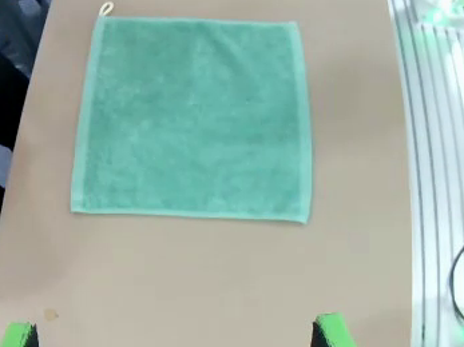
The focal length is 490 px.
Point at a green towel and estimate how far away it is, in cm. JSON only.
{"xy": [195, 116], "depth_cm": 71.5}
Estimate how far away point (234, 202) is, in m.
0.672
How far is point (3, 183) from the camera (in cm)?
169.0
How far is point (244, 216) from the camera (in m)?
0.666
